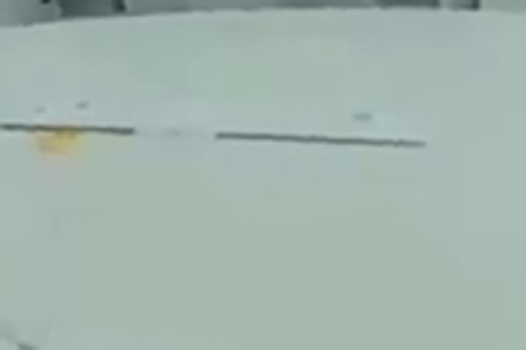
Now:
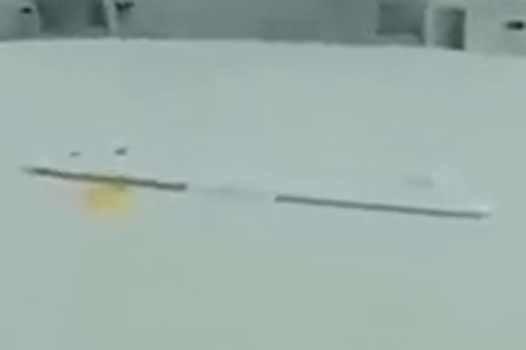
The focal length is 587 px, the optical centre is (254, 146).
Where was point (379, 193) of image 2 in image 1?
[328, 127]
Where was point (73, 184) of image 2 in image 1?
[42, 134]
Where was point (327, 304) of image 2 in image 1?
[243, 219]
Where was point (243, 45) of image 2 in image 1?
[239, 14]
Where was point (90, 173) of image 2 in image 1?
[60, 125]
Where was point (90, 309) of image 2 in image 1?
[26, 230]
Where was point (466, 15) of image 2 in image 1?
out of view
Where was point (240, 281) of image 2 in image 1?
[167, 203]
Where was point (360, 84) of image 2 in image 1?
[343, 40]
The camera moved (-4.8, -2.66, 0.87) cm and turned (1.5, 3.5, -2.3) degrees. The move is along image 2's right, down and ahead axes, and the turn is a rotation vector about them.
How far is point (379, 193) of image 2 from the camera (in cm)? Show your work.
In image 1: (328, 127)
Lens distortion: small
Without the rotation = (328, 127) rotated by (-1.5, -3.5, 2.3) degrees = (292, 145)
Parallax in x = 292 - 379 = -87 px
Pixels from centre = 292 - 254 = 38 px
Depth = (focal length * move right - pixels from centre * move ahead) / parallax = (587 * (-4.8) - 38 * 0.87) / (-87) = (-2817.6 - 33.06) / (-87) = -2850.66 / (-87) = 32.8 cm
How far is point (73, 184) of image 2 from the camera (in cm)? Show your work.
In image 1: (42, 134)
Lens distortion: too large to triangulate
Depth by eye ~ 33.8 cm
